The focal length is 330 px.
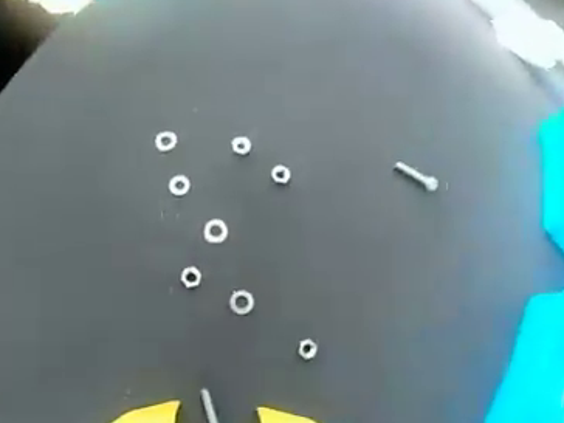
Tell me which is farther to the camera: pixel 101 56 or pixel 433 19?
pixel 433 19

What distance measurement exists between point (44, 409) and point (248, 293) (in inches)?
4.29

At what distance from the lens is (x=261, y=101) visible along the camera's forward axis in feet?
0.52

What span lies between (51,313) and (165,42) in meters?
0.15

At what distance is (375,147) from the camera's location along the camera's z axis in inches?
6.46

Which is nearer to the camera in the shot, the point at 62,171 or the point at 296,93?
the point at 62,171

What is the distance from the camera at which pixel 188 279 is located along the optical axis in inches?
5.01

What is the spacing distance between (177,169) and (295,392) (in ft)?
0.36

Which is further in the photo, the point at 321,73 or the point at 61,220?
the point at 321,73

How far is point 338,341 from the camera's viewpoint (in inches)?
5.20

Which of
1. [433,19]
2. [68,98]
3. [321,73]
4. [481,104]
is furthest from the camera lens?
[433,19]

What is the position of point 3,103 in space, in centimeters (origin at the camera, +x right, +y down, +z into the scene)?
(-15.6, -7.2, 13.3)

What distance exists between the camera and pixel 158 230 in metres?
0.13

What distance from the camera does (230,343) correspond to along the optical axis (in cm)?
12.3

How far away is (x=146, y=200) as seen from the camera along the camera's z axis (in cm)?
13.3

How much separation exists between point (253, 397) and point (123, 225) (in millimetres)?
91

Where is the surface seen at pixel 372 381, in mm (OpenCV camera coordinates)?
(44, 74, 130)

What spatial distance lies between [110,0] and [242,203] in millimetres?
173

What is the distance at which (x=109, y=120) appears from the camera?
141mm

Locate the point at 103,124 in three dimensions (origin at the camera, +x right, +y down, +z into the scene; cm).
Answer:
(-8.5, -4.5, 14.0)

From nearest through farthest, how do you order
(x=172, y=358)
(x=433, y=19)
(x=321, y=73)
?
1. (x=172, y=358)
2. (x=321, y=73)
3. (x=433, y=19)

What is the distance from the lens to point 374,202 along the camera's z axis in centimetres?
15.5

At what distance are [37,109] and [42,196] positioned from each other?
0.179ft
